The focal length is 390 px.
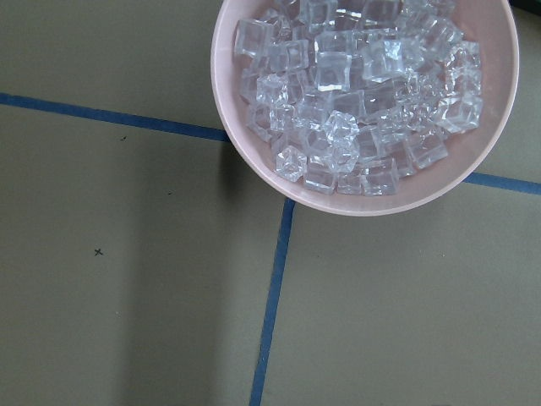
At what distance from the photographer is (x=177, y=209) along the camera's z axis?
36.3cm

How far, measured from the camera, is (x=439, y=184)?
273 millimetres

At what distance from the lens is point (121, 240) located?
365 mm

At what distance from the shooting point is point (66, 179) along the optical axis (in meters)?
0.363

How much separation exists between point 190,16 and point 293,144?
164 millimetres

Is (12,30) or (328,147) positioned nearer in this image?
(328,147)

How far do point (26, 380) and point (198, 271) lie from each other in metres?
0.197

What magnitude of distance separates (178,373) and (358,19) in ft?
1.136

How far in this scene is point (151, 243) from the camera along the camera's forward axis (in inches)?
14.36

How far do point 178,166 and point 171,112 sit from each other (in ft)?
0.162

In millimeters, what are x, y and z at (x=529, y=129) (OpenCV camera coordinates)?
(237, -66, 356)

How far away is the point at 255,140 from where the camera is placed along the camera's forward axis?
0.306 meters

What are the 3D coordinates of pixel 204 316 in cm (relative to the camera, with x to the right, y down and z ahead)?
(-6.3, 10.8, 36.7)

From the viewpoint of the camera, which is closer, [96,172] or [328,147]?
[328,147]

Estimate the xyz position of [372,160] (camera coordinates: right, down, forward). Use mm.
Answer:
(78, -32, 301)

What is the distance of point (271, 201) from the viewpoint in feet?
1.189

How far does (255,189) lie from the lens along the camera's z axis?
0.362m

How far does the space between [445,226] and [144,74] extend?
1.018 ft

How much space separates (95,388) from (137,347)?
57mm

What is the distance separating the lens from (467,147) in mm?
282
